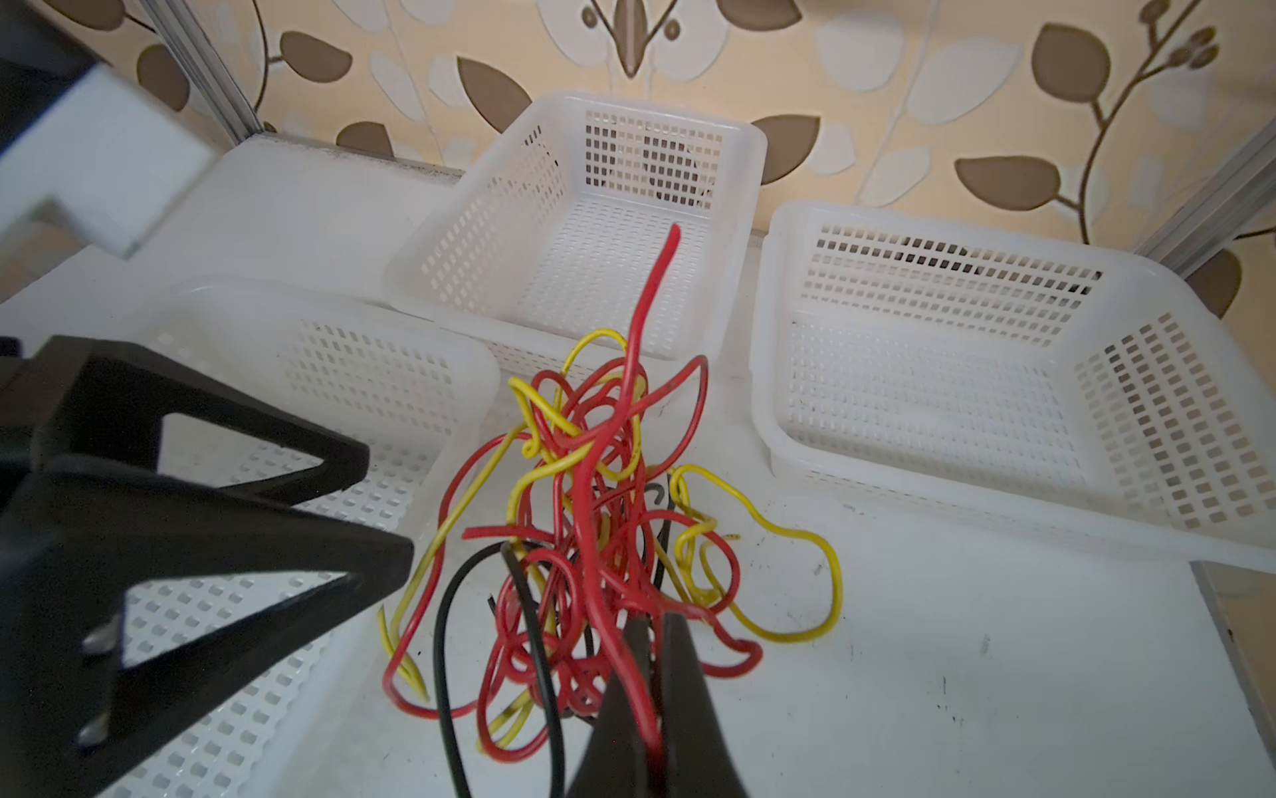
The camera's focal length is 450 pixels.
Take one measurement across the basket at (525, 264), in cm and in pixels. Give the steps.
Actual span: about 26.4 cm
Edge pixels: (435, 212), (740, 269)
Span in the image = sqrt((740 - 435)^2 + (269 - 212)^2) = 310 px
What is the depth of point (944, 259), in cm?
41.8
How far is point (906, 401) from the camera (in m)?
0.419
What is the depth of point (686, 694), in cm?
7.1
